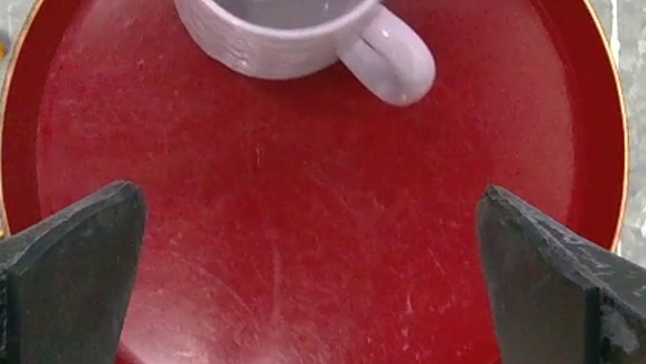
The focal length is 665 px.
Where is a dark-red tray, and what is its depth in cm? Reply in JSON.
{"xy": [299, 254], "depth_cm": 33.1}
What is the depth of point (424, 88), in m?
0.28
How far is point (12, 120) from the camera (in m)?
0.30
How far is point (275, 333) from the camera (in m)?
0.33
